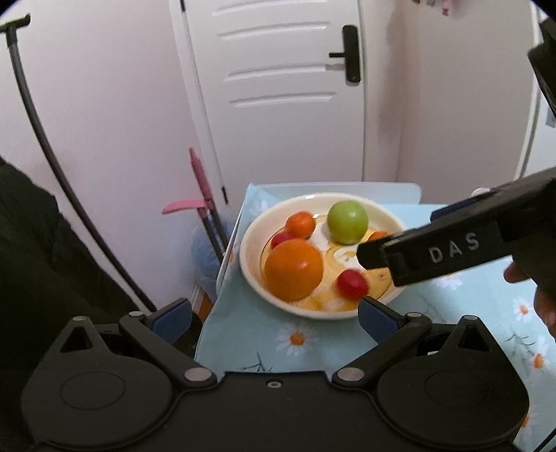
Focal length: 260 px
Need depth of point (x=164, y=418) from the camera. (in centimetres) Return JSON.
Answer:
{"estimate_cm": 4.3}
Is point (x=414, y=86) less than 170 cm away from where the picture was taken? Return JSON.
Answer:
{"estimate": true}
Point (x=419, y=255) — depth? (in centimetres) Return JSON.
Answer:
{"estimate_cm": 10.6}
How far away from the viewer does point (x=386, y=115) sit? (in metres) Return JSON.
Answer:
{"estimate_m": 1.030}
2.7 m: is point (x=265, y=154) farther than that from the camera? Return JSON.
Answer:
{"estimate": false}
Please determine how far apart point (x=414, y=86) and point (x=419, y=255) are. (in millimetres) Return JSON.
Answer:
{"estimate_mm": 1080}
